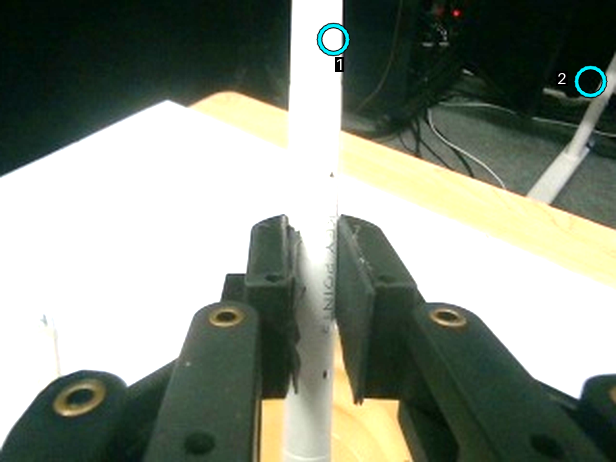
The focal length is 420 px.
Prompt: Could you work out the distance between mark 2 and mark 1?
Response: about 1.968 m

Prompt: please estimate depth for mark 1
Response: about 0.088 m

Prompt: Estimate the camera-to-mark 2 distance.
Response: about 1.668 m

